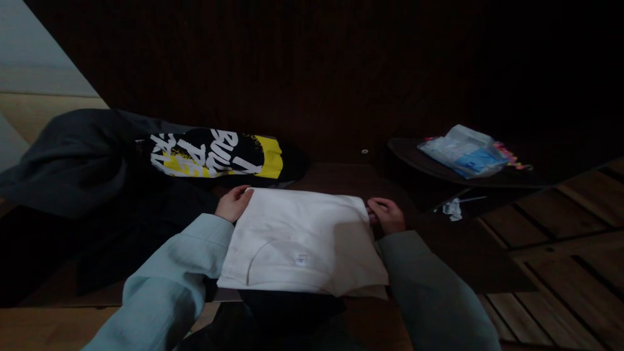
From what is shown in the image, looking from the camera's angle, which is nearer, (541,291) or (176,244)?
(176,244)

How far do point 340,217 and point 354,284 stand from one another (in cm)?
15.5

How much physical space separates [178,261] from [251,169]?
0.871ft

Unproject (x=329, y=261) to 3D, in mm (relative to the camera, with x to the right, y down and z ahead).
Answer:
(29, 198, 326)

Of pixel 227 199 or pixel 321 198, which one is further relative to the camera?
pixel 321 198

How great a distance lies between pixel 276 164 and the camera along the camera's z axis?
46.3 centimetres

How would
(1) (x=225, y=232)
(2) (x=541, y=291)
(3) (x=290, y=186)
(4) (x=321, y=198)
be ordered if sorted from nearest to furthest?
(1) (x=225, y=232) < (4) (x=321, y=198) < (3) (x=290, y=186) < (2) (x=541, y=291)

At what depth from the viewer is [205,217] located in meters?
0.32

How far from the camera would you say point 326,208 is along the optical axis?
1.360ft

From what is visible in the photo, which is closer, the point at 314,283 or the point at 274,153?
the point at 314,283

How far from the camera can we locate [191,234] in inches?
11.48

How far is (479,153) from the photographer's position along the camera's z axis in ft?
1.45

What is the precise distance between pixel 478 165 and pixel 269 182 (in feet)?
1.47

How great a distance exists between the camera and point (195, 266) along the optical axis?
252 millimetres

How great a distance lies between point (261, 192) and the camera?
0.42m

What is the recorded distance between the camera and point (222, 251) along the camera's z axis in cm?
28.9

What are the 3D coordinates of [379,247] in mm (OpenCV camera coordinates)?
(130, 189, 382)

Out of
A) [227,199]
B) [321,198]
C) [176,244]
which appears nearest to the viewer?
[176,244]

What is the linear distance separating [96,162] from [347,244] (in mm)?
497

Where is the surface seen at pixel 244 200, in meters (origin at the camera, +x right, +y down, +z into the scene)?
(-0.137, 0.068, 0.375)

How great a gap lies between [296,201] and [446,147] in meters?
0.38

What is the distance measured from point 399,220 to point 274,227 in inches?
9.54

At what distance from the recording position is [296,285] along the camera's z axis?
28.2 centimetres
